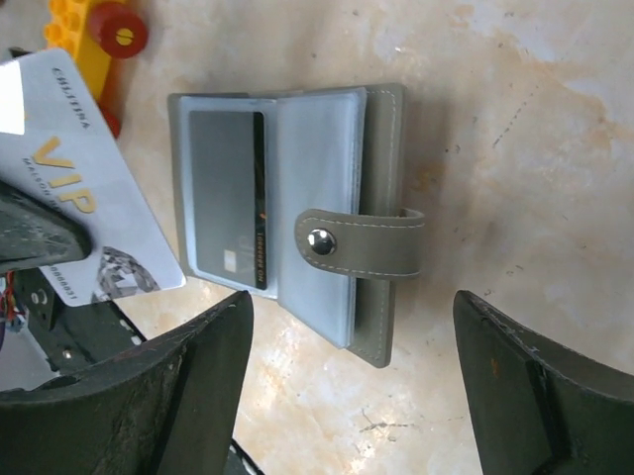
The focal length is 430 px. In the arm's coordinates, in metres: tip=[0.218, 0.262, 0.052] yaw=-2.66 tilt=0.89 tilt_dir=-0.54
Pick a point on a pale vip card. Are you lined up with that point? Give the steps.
Pale vip card: pixel (27, 131)
Going straight down, the gripper lands at: (369, 292)
Error right in the image ≈ -0.086 m
Error up in the image ≈ 0.056 m
Image right, in the arm's axes = (cos(yaw), sin(yaw)) = (cos(-2.66), sin(-2.66)) = (-0.886, -0.463)
Image up, in the arm's axes = (-sin(yaw), cos(yaw)) = (0.463, -0.886)
Move = error right × image right + error up × image up = -0.086 × (-0.886, -0.463) + 0.056 × (0.463, -0.886) = (0.102, -0.010) m
Target = tip + move = (0.218, 0.262) + (0.102, -0.010) = (0.320, 0.252) m
Length of the move = √(0.102² + (-0.010)²) = 0.102 m
Lined up (within 0.02 m)? 0.102 ≥ 0.02, so no
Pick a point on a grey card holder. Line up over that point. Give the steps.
Grey card holder: pixel (298, 233)
Going straight down, the gripper lands at: (369, 292)
Error right in the image ≈ -0.015 m
Error up in the image ≈ 0.024 m
Image right, in the arm's axes = (cos(yaw), sin(yaw)) = (cos(-2.66), sin(-2.66)) = (-0.886, -0.463)
Image up, in the arm's axes = (-sin(yaw), cos(yaw)) = (0.463, -0.886)
Move = error right × image right + error up × image up = -0.015 × (-0.886, -0.463) + 0.024 × (0.463, -0.886) = (0.024, -0.014) m
Target = tip + move = (0.218, 0.262) + (0.024, -0.014) = (0.242, 0.248) m
Length of the move = √(0.024² + (-0.014)²) = 0.028 m
Lined up to begin with (within 0.02 m)? 0.028 ≥ 0.02, so no
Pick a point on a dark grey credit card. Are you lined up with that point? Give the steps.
Dark grey credit card: pixel (226, 133)
Going straight down, the gripper lands at: (369, 292)
Error right in the image ≈ -0.089 m
Error up in the image ≈ 0.063 m
Image right, in the arm's axes = (cos(yaw), sin(yaw)) = (cos(-2.66), sin(-2.66)) = (-0.886, -0.463)
Image up, in the arm's axes = (-sin(yaw), cos(yaw)) = (0.463, -0.886)
Move = error right × image right + error up × image up = -0.089 × (-0.886, -0.463) + 0.063 × (0.463, -0.886) = (0.108, -0.015) m
Target = tip + move = (0.218, 0.262) + (0.108, -0.015) = (0.326, 0.247) m
Length of the move = √(0.108² + (-0.015)²) = 0.109 m
Lined up (within 0.02 m)? 0.109 ≥ 0.02, so no
